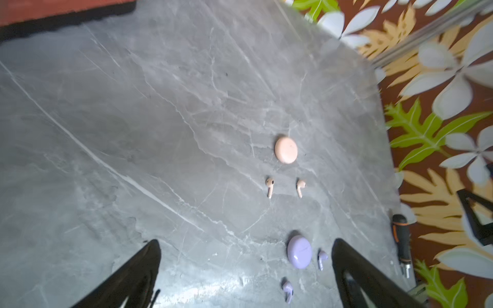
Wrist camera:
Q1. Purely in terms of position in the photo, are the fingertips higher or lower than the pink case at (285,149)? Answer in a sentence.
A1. The fingertips are lower in the photo.

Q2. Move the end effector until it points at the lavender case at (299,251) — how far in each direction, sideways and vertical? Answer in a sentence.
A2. Move 9.3 cm right and 18.9 cm down to align with the lavender case at (299,251).

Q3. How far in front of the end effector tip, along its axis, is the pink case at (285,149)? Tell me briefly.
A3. About 23.8 cm, forward only.

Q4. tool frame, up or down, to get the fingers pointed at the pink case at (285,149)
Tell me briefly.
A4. Shift down.

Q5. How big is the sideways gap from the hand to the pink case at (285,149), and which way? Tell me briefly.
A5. Just about 7.8 cm right.

